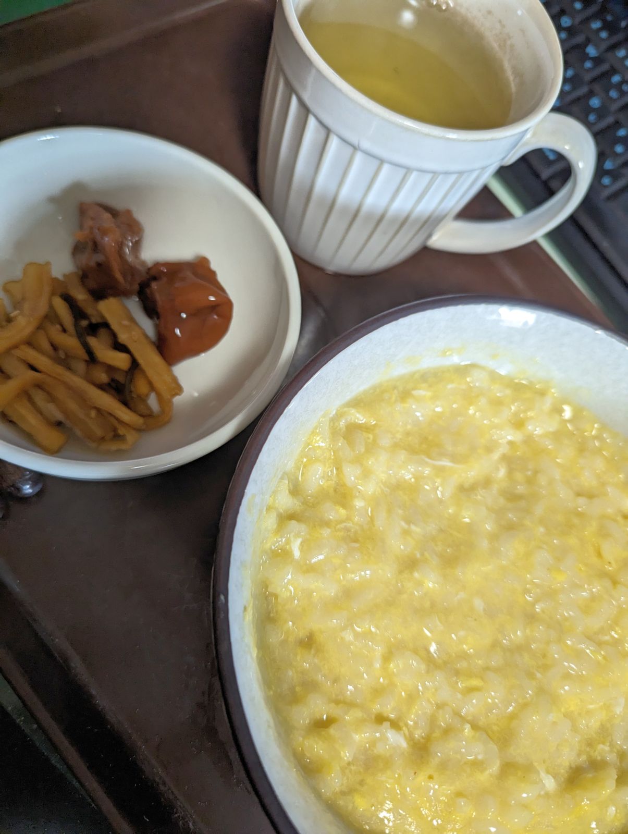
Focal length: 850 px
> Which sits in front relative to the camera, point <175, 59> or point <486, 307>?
In this photo, of point <175, 59> and point <486, 307>, the one closer to the camera is point <486, 307>.
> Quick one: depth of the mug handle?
The picture puts the mug handle at a depth of 26.5 cm.
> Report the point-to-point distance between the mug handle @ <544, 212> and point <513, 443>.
A string stretched from the mug handle @ <544, 212> to point <513, 443> would measure 7.3 cm.
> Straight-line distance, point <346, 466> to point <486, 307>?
Taking depth into account, point <346, 466> and point <486, 307> are 6.1 cm apart.
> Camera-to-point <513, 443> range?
The camera depth at point <513, 443> is 26.3 cm.
